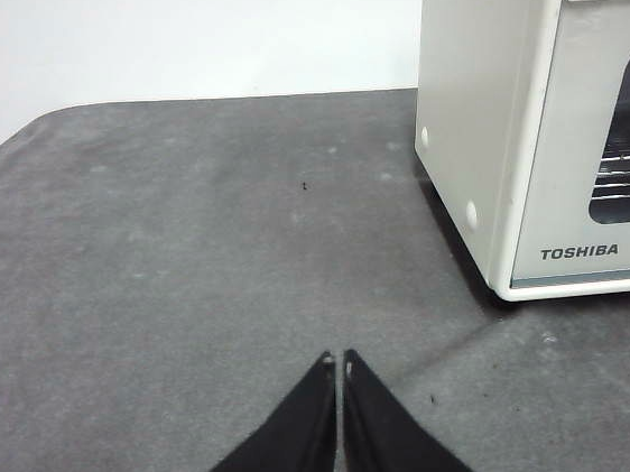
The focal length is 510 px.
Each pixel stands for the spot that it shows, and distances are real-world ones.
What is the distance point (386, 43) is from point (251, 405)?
1.794ft

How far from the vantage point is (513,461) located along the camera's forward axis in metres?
0.22

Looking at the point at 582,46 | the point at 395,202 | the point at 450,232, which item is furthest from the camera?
the point at 395,202

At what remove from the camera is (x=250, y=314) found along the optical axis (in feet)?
1.05

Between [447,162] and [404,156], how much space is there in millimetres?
172

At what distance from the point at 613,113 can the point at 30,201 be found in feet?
1.51

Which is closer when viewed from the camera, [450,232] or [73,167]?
[450,232]

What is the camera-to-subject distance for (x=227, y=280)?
13.84 inches

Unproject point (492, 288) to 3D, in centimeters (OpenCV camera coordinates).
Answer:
(9.9, 2.9, 27.9)

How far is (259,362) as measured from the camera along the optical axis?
0.933ft

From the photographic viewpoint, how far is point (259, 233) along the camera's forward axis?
15.81 inches

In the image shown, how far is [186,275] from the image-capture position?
1.184 feet

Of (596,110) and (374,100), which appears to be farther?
(374,100)

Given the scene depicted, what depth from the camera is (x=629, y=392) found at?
0.25 m

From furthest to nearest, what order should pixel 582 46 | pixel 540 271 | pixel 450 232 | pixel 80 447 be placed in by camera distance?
pixel 450 232 → pixel 540 271 → pixel 80 447 → pixel 582 46

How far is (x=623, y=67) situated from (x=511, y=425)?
6.59 inches

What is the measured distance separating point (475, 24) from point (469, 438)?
0.21m

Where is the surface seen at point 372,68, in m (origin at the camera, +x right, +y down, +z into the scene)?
(0.078, -0.225, 0.687)

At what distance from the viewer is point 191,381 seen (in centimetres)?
27.6

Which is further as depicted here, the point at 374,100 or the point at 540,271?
the point at 374,100

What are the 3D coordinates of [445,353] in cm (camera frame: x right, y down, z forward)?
(7.3, 6.6, 28.0)

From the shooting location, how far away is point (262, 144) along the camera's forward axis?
0.56m

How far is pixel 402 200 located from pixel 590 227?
0.19 metres
